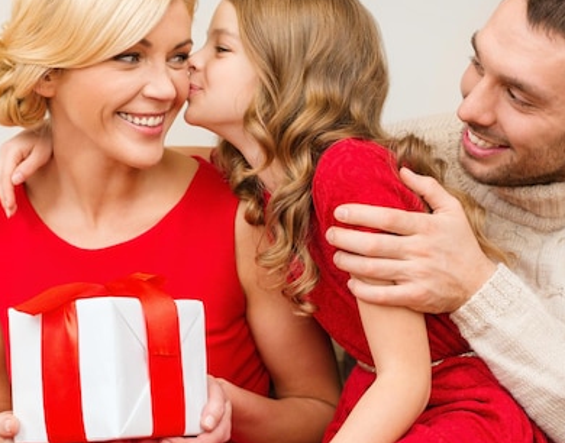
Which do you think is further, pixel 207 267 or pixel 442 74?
pixel 442 74

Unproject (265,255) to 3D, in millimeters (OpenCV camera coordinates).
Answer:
(-24, 49, 1571)

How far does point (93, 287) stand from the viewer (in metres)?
1.33

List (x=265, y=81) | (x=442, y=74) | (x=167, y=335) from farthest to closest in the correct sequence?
(x=442, y=74) → (x=265, y=81) → (x=167, y=335)

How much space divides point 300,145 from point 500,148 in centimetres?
31

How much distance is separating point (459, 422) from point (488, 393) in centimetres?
7

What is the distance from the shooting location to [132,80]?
5.01ft

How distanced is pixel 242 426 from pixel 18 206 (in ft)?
1.58

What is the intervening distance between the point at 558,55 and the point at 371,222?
401 millimetres

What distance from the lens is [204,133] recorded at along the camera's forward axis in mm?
2278

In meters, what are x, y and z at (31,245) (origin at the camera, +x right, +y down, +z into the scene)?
(-0.38, 0.04, 1.66)

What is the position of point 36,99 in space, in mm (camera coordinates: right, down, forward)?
(-362, -181, 1603)

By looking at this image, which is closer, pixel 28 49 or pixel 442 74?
pixel 28 49

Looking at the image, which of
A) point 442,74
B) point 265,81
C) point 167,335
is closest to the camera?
point 167,335

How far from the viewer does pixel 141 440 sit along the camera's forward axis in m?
1.37

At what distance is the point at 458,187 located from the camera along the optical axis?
1787 mm

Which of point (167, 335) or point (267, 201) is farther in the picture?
point (267, 201)

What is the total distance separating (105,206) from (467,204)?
0.55m

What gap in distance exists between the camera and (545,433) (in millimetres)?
1507

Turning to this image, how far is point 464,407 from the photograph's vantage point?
148 centimetres

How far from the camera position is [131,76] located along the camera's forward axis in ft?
5.02

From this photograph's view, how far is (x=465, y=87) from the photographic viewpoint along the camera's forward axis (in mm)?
1729

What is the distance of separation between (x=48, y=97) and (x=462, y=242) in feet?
2.14
